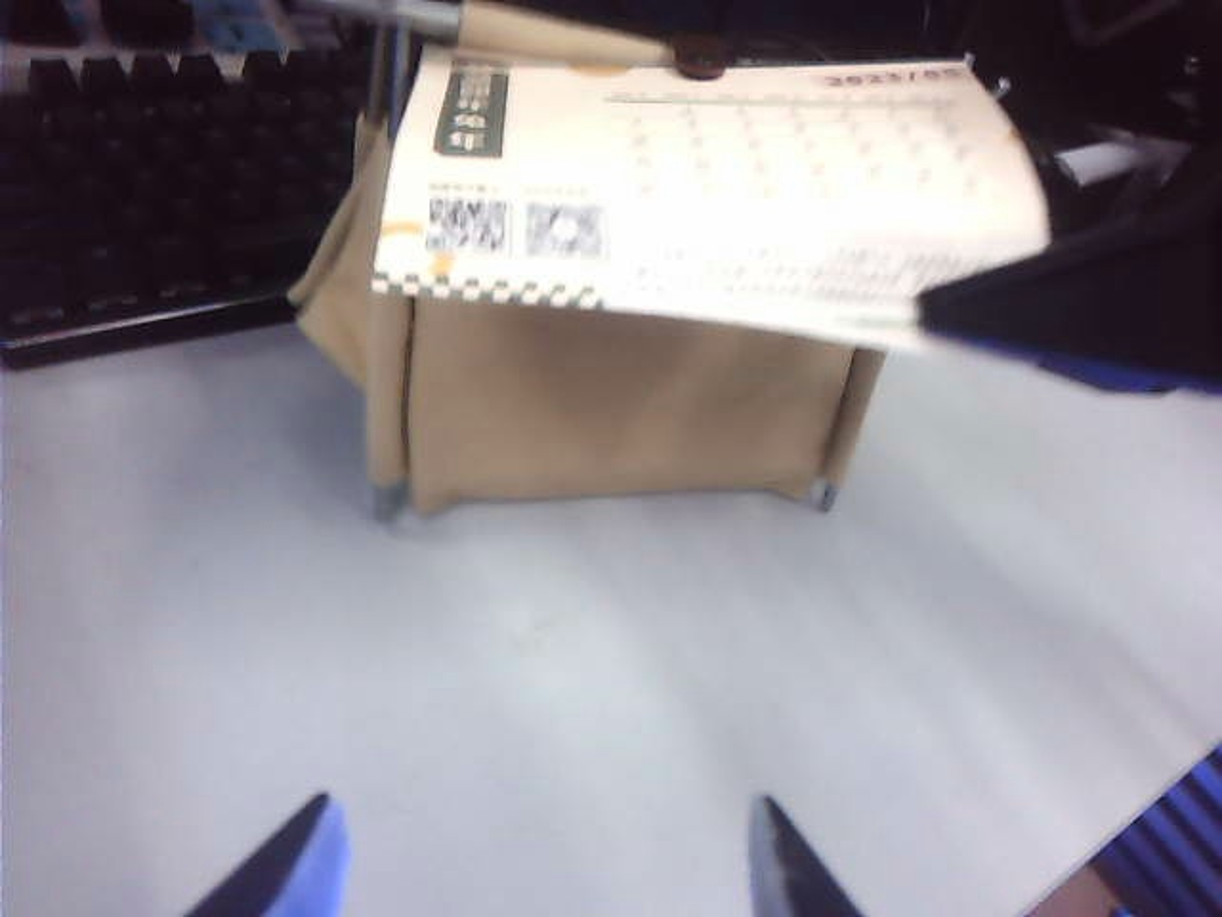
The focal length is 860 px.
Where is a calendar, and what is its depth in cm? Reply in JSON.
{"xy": [783, 199], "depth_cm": 20.6}
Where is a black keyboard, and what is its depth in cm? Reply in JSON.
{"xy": [172, 191], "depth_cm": 33.9}
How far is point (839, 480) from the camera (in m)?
0.350
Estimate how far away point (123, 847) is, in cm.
22.0
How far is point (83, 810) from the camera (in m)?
0.223
